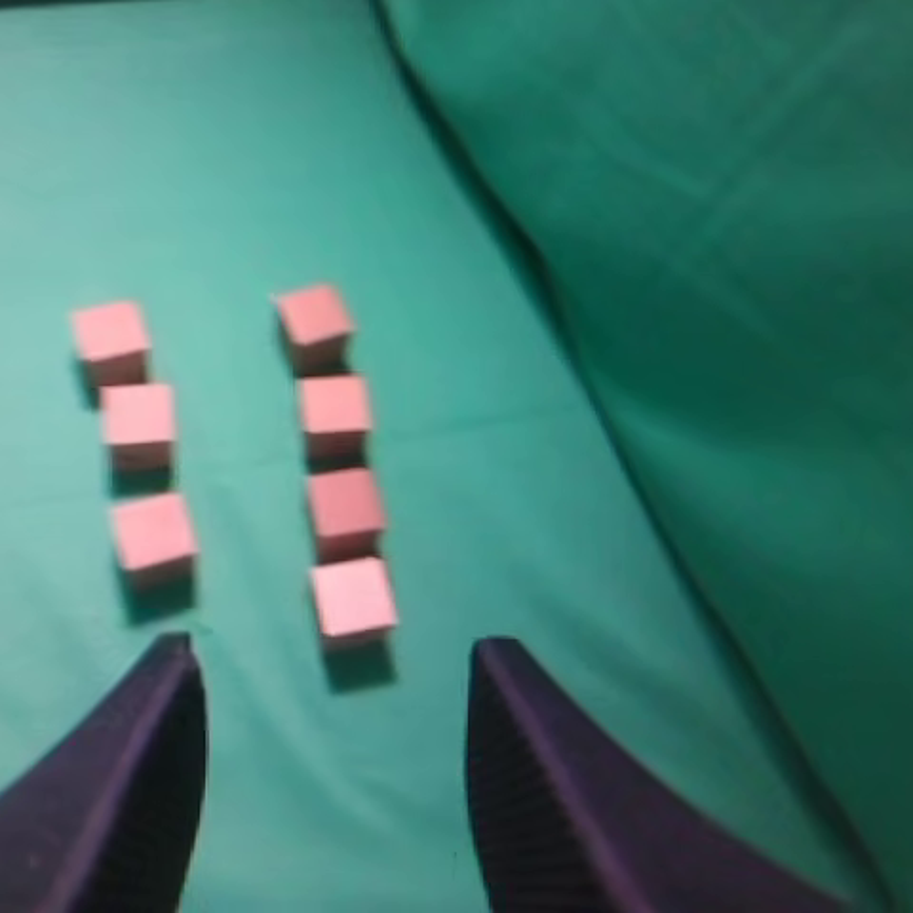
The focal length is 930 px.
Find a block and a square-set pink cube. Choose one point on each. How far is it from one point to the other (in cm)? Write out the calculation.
Block: pixel (345, 499), depth: about 41.5 cm
Square-set pink cube: pixel (113, 337), depth: about 44.5 cm
Offset across the image: about 13.3 cm
Depth offset = 44.5 - 41.5 = 3.0 cm
Distance = sqrt(offset across the image^2 + depth offset^2) = sqrt(13.3^2 + 3.0^2) = 13.6 cm
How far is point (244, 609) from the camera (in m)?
0.414
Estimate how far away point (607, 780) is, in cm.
8.3
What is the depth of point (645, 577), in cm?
44.1
